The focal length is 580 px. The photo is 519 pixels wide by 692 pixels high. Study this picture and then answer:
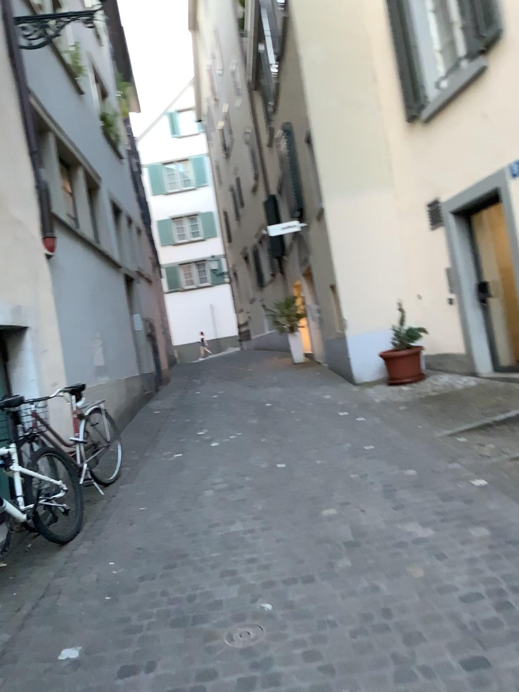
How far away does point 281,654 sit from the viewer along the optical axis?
7.43 feet

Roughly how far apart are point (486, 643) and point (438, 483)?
5.59 ft

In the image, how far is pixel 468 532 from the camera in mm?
3039

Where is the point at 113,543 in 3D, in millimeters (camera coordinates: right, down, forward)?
(-918, 1300, 3652)

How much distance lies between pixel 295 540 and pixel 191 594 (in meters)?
0.70

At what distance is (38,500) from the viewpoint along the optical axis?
3.62 m

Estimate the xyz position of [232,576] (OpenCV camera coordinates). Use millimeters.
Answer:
(-133, 1221, 2961)

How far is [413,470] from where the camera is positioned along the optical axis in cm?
412

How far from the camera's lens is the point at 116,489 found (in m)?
4.89

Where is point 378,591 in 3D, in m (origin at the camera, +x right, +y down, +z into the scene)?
(0.54, 1.14, 2.59)

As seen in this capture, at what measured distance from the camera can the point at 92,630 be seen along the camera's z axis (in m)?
2.64

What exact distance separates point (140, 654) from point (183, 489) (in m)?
2.20

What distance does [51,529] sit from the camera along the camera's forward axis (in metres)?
3.77

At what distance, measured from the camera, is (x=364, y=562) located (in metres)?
2.88

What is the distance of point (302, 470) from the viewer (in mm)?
4566

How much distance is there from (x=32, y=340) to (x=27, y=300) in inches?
13.1
